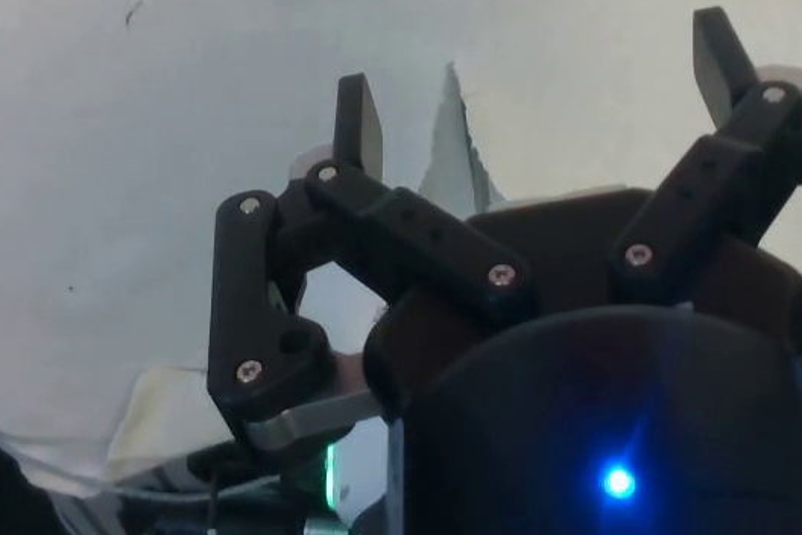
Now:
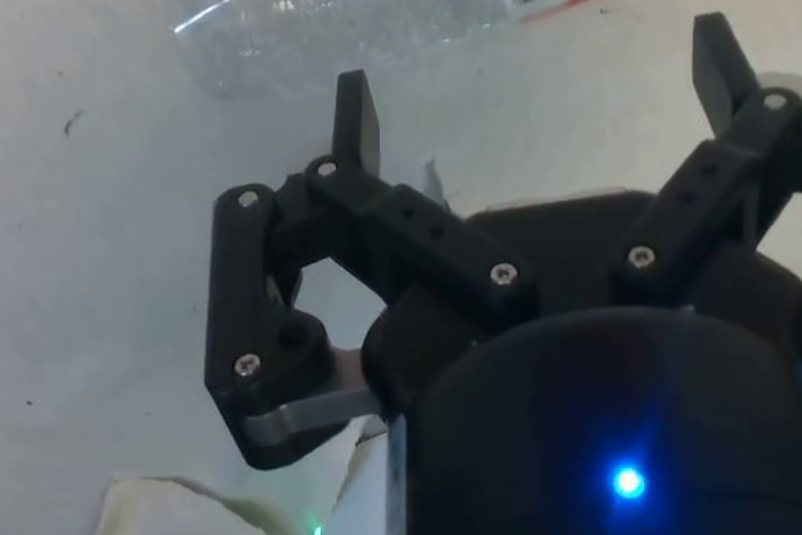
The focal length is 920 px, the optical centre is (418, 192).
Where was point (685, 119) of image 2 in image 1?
[680, 30]
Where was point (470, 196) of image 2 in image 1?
[485, 100]
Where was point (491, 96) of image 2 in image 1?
[507, 2]
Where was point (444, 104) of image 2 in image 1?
[465, 8]
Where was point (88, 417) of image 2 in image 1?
[125, 305]
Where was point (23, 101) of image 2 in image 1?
out of view
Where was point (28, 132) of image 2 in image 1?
[92, 22]
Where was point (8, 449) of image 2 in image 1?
[48, 335]
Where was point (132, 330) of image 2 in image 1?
[172, 220]
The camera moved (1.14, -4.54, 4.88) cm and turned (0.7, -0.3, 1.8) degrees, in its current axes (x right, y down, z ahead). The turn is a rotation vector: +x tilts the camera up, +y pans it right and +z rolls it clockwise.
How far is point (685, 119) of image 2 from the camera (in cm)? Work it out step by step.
In image 1: (680, 30)
Lens distortion: small
Without the rotation = (680, 30) rotated by (-0.7, 0.3, -1.8) degrees = (680, 33)
Shift in y = 33 - 119 = -86 px
Pixels from centre = 33 - 192 = -159 px
Depth = (focal length * move down - pixels from centre * move ahead) / shift = (920 * (-4.54) - (-159) * 4.88) / (-86) = (-4176.8 - (-775.92)) / (-86) = -3400.88 / (-86) = 39.5 cm
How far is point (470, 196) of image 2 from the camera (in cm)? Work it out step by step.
In image 1: (485, 100)
Lens distortion: small
Without the rotation = (485, 100) rotated by (-0.7, 0.3, -1.8) degrees = (487, 109)
Shift in y = 109 - 196 = -87 px
Pixels from centre = 109 - 192 = -83 px
Depth = (focal length * move down - pixels from centre * move ahead) / shift = (920 * (-4.54) - (-83) * 4.88) / (-87) = (-4176.8 - (-405.04)) / (-87) = -3771.76 / (-87) = 43.4 cm
